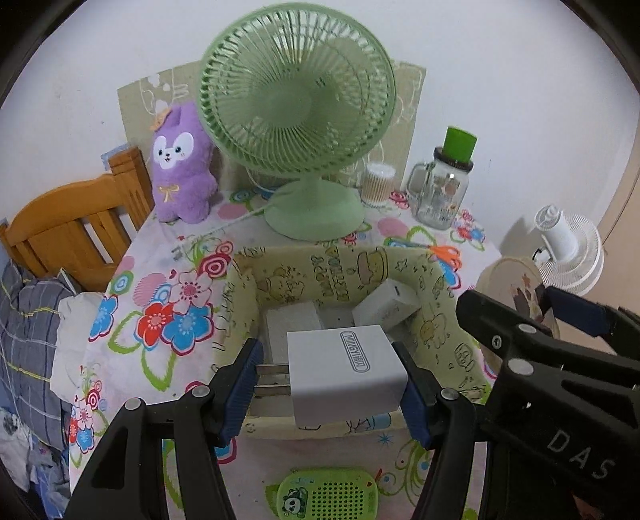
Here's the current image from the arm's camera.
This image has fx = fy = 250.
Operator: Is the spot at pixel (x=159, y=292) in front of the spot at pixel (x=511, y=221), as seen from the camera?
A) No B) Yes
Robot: B)
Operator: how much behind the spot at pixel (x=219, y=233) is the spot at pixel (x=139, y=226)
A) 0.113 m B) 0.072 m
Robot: B)
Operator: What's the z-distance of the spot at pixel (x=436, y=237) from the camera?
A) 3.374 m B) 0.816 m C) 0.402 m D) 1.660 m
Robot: C)
